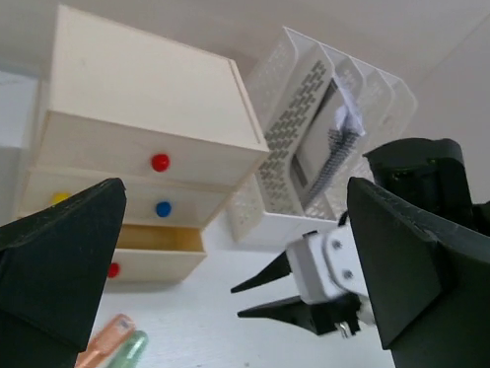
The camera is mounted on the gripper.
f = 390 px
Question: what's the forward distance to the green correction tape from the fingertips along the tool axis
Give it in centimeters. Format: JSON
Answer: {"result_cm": 1.8}

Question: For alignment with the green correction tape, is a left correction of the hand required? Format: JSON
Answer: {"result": true}

